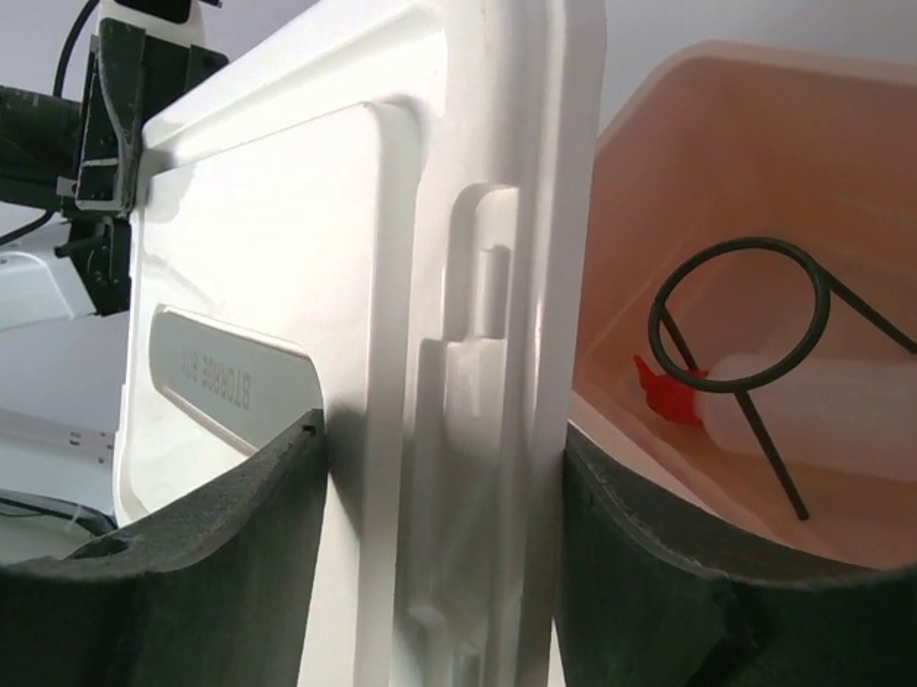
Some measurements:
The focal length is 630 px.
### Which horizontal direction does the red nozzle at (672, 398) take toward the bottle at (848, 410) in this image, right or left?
right

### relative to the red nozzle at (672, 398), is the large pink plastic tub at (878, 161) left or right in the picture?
right

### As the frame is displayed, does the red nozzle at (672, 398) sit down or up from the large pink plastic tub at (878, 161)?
down

